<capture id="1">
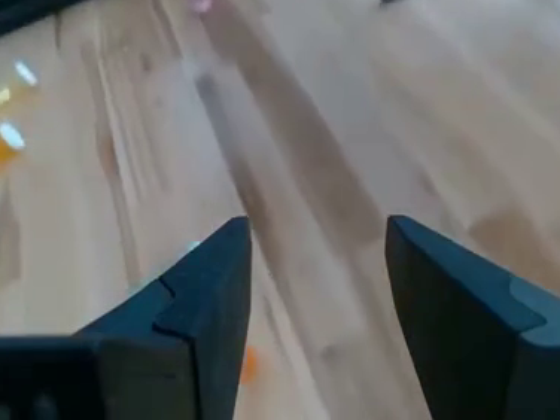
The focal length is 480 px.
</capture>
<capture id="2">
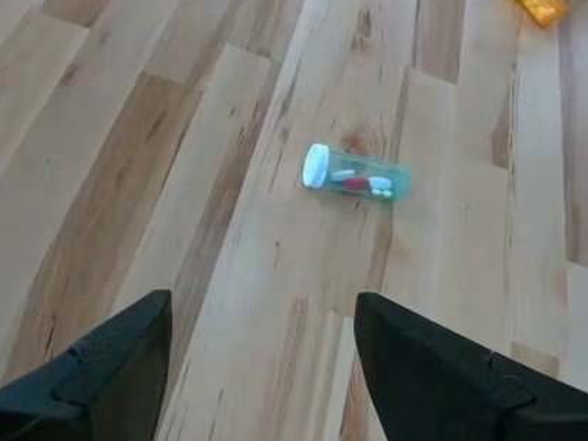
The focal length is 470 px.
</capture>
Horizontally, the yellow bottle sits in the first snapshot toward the left.
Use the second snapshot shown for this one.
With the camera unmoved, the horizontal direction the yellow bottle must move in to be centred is left.
